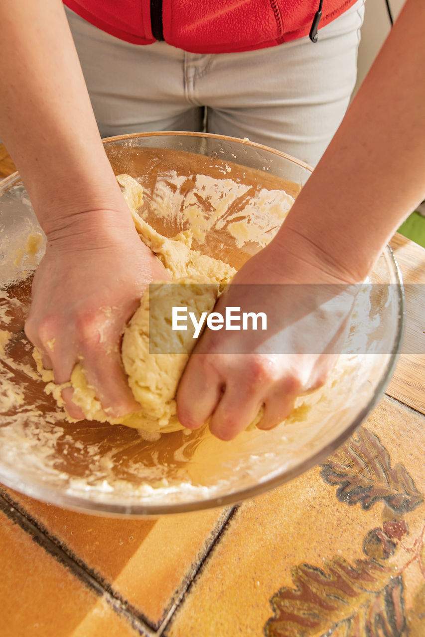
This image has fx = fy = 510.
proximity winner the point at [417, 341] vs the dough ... the dough
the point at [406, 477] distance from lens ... 47.9 cm
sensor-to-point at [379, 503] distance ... 46.0 cm
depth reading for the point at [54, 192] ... 44.3 cm
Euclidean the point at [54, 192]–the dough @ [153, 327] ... 15.2 cm
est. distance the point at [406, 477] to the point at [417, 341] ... 17.3 cm
